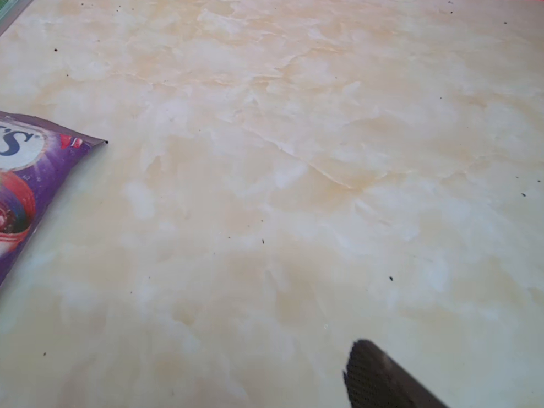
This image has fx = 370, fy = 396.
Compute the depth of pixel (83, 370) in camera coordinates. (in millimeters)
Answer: 147 mm
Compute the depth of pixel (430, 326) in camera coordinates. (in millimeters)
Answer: 198 mm
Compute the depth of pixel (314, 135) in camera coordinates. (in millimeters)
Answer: 250 mm
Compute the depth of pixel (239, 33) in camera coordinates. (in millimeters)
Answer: 300 mm
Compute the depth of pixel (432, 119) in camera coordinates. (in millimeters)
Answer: 281 mm
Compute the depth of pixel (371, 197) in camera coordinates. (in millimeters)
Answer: 232 mm
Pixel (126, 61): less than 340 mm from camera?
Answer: yes
